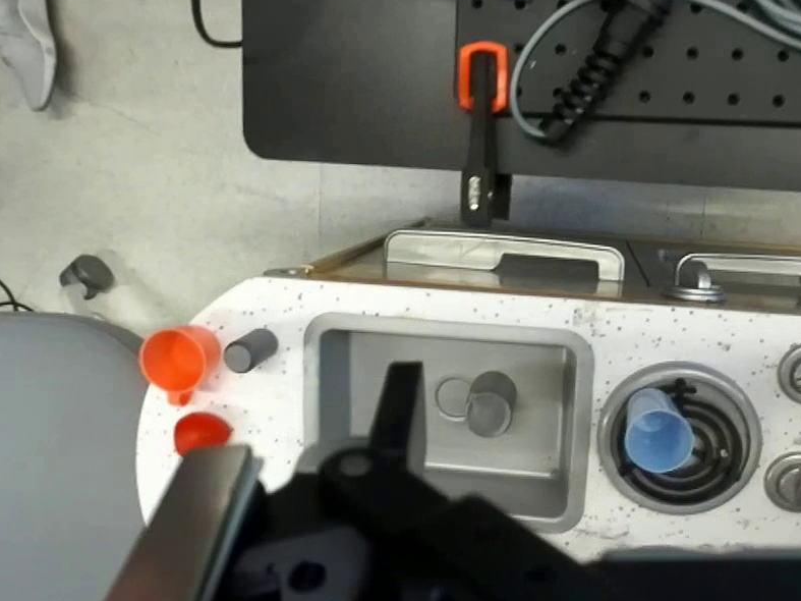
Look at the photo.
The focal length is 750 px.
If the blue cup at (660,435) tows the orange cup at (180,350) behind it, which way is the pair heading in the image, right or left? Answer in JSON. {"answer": "right"}
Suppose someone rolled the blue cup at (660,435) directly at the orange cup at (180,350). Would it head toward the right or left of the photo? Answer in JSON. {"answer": "left"}
